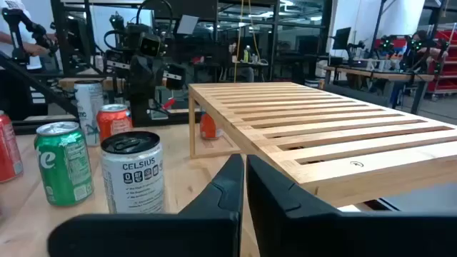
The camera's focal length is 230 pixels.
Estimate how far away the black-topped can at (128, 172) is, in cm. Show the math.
Physical size ≈ 5.3 cm
Edge pixels: (103, 174), (162, 171)
Apparent size = sqrt((162 - 103)^2 + (174 - 171)^2) = 59 px
Depth = focal length * physical size / apparent size = 230 * 5.3 / 59 = 20.7 cm
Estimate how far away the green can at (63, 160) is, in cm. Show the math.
Physical size ≈ 13.0 cm
Edge pixels: (55, 123), (73, 204)
Apparent size = sqrt((73 - 55)^2 + (204 - 123)^2) = 83 px
Depth = focal length * physical size / apparent size = 230 * 13.0 / 83 = 36.0 cm
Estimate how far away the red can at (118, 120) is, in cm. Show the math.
Physical size ≈ 6.1 cm
Edge pixels: (98, 124), (130, 119)
Apparent size = sqrt((130 - 98)^2 + (124 - 119)^2) = 32 px
Depth = focal length * physical size / apparent size = 230 * 6.1 / 32 = 43.8 cm
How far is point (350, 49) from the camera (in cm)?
360.3
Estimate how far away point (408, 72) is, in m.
2.78
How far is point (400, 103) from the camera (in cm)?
330.7
